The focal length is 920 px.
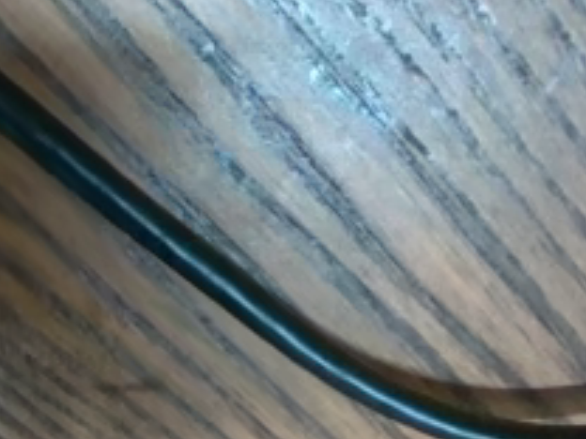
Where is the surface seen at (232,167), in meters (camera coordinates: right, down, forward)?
(-0.007, -0.006, 0.101)

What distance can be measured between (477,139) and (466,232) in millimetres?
11

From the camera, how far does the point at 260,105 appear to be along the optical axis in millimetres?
99

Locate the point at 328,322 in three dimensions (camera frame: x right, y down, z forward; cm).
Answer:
(0.4, 1.2, 11.2)

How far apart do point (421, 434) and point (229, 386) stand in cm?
2.7

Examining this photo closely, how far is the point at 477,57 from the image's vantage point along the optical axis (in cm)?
10.5

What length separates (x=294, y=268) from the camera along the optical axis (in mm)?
107

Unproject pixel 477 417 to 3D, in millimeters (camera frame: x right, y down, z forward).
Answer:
(23, 25, 122)

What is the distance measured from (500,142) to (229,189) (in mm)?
32

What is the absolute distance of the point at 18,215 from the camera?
9.5cm

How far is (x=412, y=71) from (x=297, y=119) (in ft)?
0.044

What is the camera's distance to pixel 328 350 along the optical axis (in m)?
0.112

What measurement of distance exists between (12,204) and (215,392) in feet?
0.113

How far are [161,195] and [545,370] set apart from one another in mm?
56

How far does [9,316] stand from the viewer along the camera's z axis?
9.9cm

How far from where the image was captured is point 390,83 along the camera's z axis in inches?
4.04

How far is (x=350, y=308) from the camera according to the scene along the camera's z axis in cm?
11.2

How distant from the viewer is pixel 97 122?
3.72 inches
